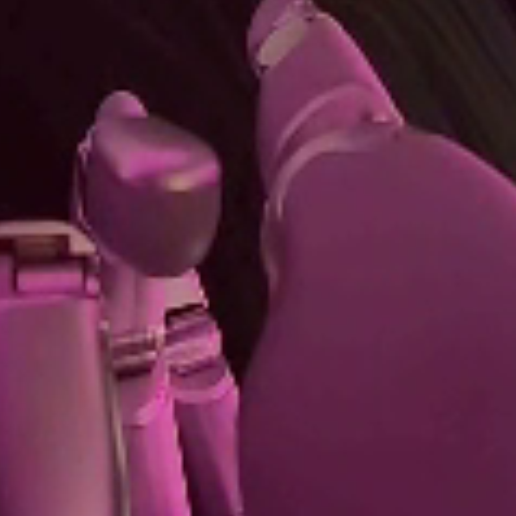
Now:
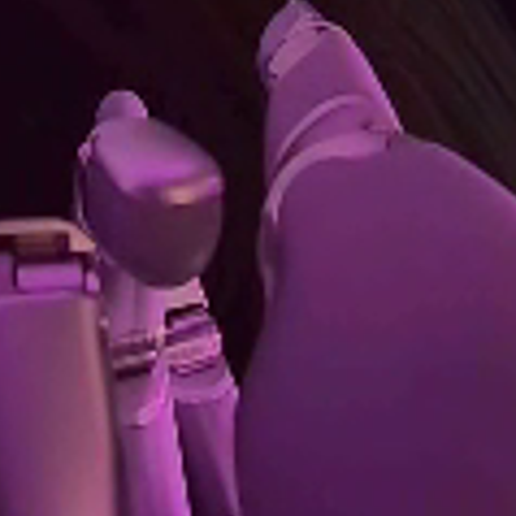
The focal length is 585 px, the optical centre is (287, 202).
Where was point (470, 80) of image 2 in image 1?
[445, 22]
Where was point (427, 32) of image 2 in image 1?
out of view
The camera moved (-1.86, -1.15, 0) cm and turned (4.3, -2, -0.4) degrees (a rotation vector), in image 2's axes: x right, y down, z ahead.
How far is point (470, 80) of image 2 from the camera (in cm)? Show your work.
Same point in image 1: (445, 22)
Lens distortion: too large to triangulate
Estimated depth ≈ 216.5 cm
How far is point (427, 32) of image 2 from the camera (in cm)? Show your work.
Same point in image 1: out of view, so can't triangulate
Estimated depth ≈ 202.2 cm
